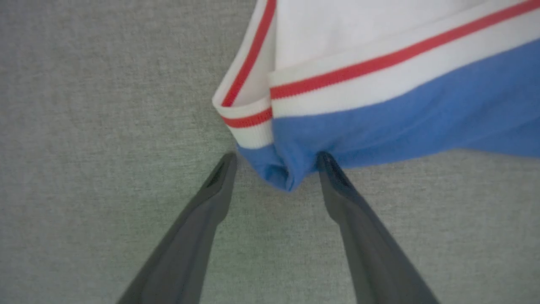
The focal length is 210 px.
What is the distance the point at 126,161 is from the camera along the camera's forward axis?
0.106 m

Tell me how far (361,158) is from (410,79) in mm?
39

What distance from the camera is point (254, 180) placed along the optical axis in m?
0.105

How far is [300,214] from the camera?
10.8 centimetres

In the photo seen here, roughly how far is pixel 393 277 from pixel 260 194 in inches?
2.62

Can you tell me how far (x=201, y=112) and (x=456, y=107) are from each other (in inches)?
4.65

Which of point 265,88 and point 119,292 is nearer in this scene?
point 265,88

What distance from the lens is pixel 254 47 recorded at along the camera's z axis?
90 millimetres

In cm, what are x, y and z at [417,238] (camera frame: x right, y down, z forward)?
(7.9, 5.1, 10.7)

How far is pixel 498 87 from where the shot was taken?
0.284 ft

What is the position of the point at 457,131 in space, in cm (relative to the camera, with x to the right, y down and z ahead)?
(8.9, -0.6, 9.3)

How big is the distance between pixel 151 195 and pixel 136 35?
0.263ft

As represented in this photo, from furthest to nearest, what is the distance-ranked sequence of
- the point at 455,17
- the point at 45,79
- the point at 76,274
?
the point at 76,274 → the point at 45,79 → the point at 455,17

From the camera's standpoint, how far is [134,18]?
94 millimetres

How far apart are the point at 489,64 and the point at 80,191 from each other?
21.2 centimetres

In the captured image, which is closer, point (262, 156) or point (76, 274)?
point (262, 156)

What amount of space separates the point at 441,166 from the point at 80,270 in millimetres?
214

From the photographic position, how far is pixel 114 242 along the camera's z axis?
0.380 ft

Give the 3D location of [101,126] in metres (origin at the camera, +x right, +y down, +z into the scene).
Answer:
(-0.086, -0.009, 0.104)

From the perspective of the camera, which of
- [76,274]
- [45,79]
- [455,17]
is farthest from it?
[76,274]

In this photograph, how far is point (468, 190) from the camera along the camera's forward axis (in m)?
0.099

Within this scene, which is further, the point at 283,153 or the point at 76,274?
the point at 76,274

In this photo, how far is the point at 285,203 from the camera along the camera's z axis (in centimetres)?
10.7
